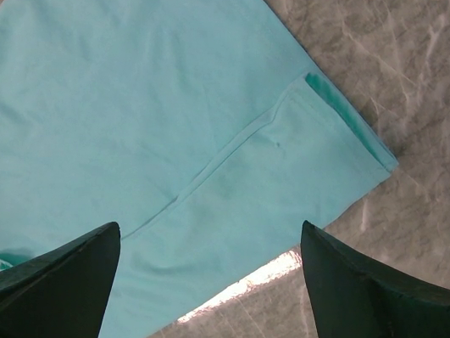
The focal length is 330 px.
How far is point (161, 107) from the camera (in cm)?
28.8
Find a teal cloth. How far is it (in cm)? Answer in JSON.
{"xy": [167, 112], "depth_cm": 28.7}
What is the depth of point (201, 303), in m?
0.308
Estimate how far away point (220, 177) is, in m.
0.281
